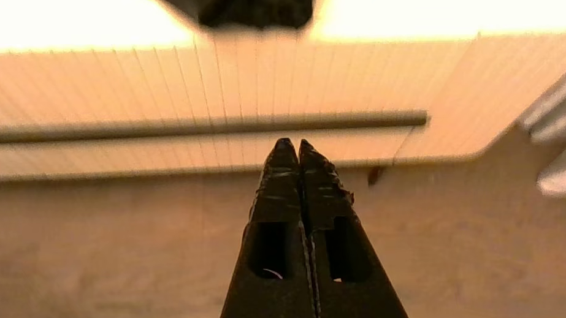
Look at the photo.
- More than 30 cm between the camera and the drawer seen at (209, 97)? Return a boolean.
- True
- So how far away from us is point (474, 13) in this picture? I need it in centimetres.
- Estimated at 44.7 cm.
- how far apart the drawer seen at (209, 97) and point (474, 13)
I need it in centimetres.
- Just about 31.3 cm.
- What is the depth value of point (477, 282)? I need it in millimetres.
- It's 750 mm away.
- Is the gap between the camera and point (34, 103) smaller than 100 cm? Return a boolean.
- True
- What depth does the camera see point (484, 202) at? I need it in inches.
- 32.5 in.
